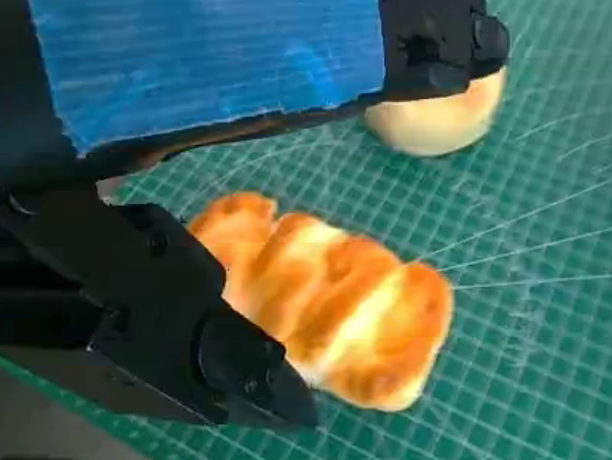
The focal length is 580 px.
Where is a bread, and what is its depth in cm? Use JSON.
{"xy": [430, 126], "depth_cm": 28.1}
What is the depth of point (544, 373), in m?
0.232
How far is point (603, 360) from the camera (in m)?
0.234
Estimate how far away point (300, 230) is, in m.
0.227
